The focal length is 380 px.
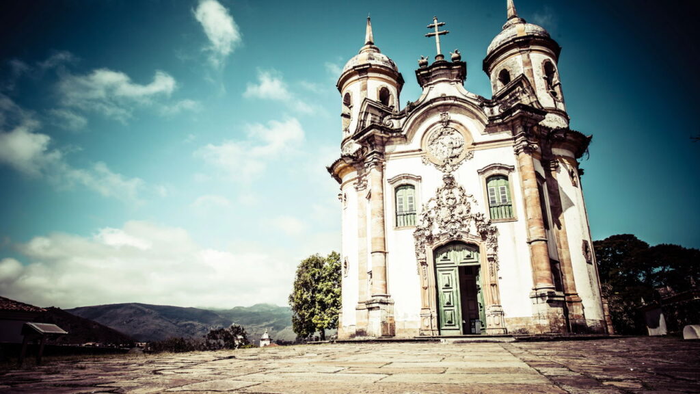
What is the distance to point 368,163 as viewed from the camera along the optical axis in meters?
18.9

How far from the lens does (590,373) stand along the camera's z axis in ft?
10.5

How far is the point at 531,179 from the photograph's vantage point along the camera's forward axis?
16.2 m

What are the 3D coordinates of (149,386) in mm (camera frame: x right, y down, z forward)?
(-1524, 1441, 2889)

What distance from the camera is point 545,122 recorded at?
20.8m

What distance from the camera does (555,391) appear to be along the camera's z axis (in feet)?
7.55

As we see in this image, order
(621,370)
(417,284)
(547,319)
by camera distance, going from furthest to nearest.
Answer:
(417,284) → (547,319) → (621,370)

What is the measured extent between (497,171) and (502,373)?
14958 mm

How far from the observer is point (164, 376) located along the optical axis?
12.0 ft

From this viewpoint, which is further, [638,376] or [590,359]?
[590,359]

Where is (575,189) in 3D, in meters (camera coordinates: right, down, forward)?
(11.37, -0.36, 19.14)

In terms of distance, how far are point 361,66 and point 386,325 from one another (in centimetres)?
1569

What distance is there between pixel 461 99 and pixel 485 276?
821 centimetres

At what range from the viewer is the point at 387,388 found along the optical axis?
2.51 metres

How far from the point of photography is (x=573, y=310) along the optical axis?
1600 centimetres

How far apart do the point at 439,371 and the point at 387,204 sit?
14886 mm

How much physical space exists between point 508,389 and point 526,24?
26.1 m

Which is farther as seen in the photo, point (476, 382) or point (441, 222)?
point (441, 222)

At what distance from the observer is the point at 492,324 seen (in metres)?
15.0

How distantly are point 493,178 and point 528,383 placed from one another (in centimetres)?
1557

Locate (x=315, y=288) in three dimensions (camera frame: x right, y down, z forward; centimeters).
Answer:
(-285, 754, 3141)

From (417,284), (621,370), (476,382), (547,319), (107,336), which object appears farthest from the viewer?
(107,336)

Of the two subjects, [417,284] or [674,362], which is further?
[417,284]
